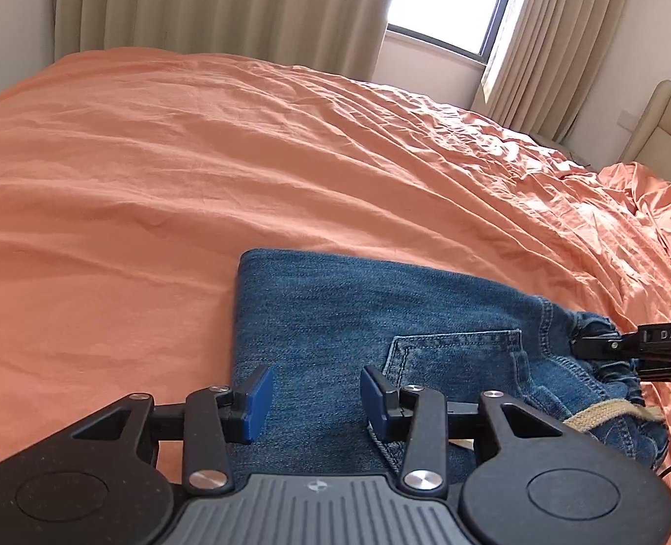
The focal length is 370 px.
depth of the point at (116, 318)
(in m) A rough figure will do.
0.20 m, roughly.
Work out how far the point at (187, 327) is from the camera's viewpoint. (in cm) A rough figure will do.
About 21 cm from the camera.
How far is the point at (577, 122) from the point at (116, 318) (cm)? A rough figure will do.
Straight line: 228 cm.
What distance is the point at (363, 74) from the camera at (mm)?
It's 1371 mm away.
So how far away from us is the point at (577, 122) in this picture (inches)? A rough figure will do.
Roughly 65 in.
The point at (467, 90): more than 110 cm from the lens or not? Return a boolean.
True
